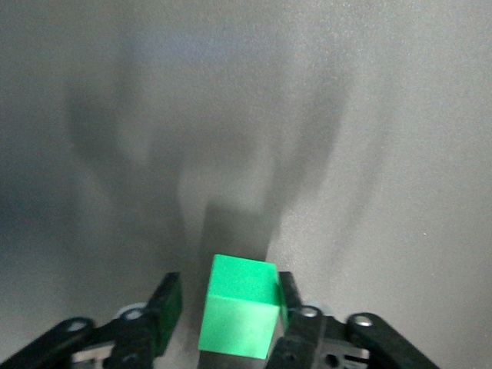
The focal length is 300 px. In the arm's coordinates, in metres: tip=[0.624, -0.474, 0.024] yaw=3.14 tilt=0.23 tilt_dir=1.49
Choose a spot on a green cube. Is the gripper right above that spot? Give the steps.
Green cube: pixel (239, 305)
Spot straight below the gripper: (229, 300)
Offset right in the image: about 0.006 m
Offset up in the image: about 0.010 m
Image right, in the arm's axes = (cos(yaw), sin(yaw)) = (cos(3.14), sin(3.14)) = (-1.000, 0.002)
Image up, in the arm's axes = (-sin(yaw), cos(yaw)) = (-0.002, -1.000)
Move = offset right * image right + offset up * image up = 0.006 * (-1.000, 0.002) + 0.010 * (-0.002, -1.000) = (-0.006, -0.010) m
New position = tip + move = (0.624, -0.474) + (-0.006, -0.010) = (0.618, -0.484) m
Distance to move = sqrt((-0.006)^2 + (-0.010)^2) = 0.012 m
Lined up (within 0.02 m)? 0.012 < 0.02, so yes
